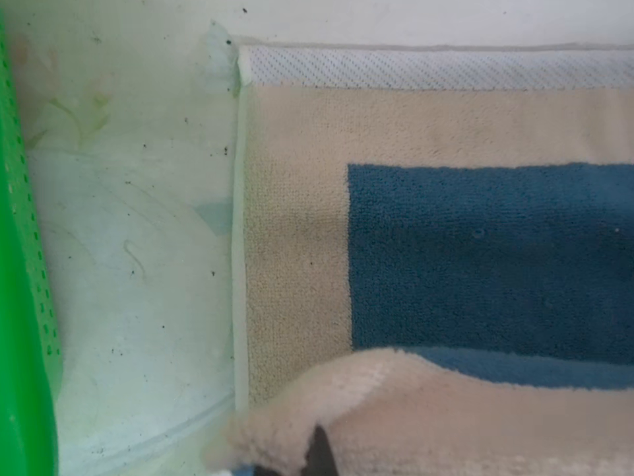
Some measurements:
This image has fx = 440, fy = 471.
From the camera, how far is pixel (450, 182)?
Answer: Pixel (450, 182) sits about 8.3 inches away.
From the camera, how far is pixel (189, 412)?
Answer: Pixel (189, 412) sits about 7.9 inches away.
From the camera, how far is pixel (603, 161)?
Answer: Pixel (603, 161) sits about 8.7 inches away.
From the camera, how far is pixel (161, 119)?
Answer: Pixel (161, 119) sits about 7.7 inches away.
